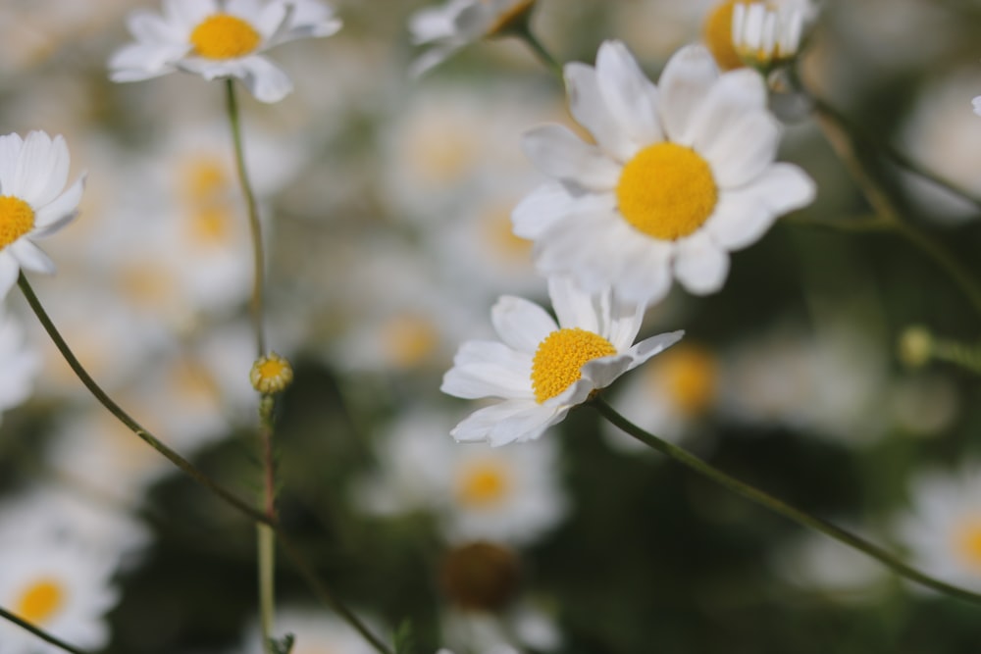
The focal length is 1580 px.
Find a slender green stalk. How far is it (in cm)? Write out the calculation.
Position in the image: (252, 220)
Edges: (231, 80), (264, 353)
Size in the image = √((264 - 231)² + (353 - 80)²) = 275 px
Physical size ≈ 3.8 cm
Distance = focal length · physical size / size in the image = 1580 · 3.8 / 275 = 21.8 cm
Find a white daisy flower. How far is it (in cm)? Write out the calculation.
Position in the image: (656, 176)
Edges: (521, 235), (774, 118)
Size in the image = √((774 - 521)² + (235 - 118)²) = 279 px
Physical size ≈ 3.3 cm
Distance = focal length · physical size / size in the image = 1580 · 3.3 / 279 = 18.7 cm
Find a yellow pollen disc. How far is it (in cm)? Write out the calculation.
Position in the image: (666, 191)
Edges: (616, 194), (716, 188)
Size in the image = √((716 - 616)² + (194 - 188)²) = 100 px
Physical size ≈ 1.2 cm
Distance = focal length · physical size / size in the image = 1580 · 1.2 / 100 = 19.0 cm
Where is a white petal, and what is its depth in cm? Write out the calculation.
Position in the image: (628, 93)
Edges: (604, 43), (651, 142)
Size in the image = √((651 - 604)² + (142 - 43)²) = 110 px
Physical size ≈ 1.3 cm
Distance = focal length · physical size / size in the image = 1580 · 1.3 / 110 = 18.7 cm
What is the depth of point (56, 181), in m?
0.20
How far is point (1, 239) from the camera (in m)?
0.19
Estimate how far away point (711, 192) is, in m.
0.19
